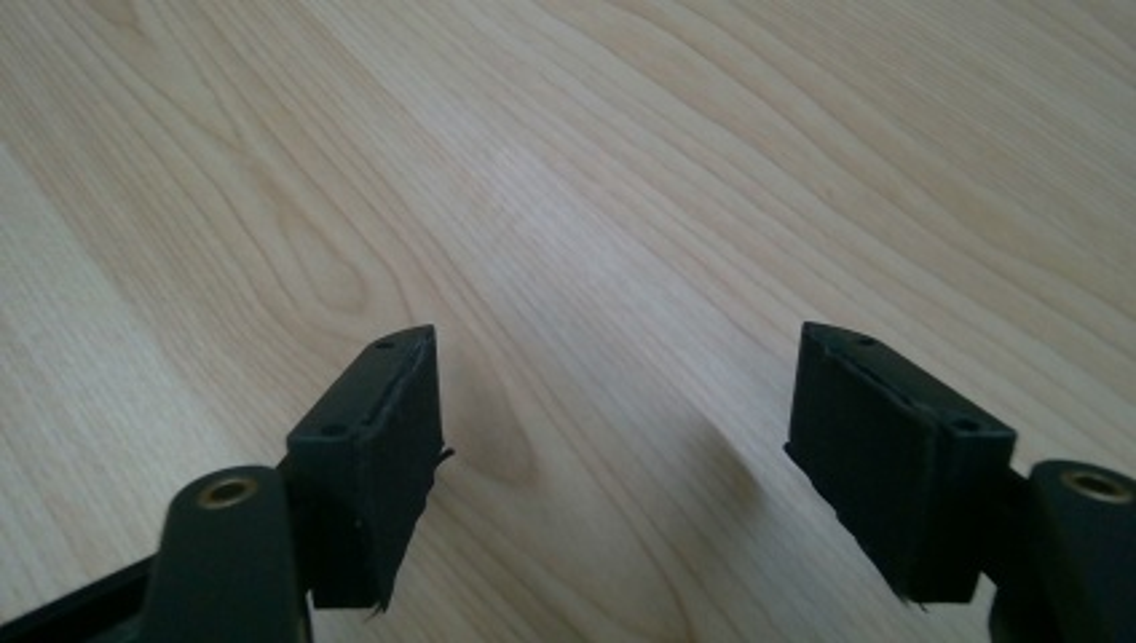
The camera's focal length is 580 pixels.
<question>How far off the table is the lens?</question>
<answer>approximately 11.3 centimetres</answer>
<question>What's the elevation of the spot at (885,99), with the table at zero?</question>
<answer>approximately 0.0 centimetres</answer>
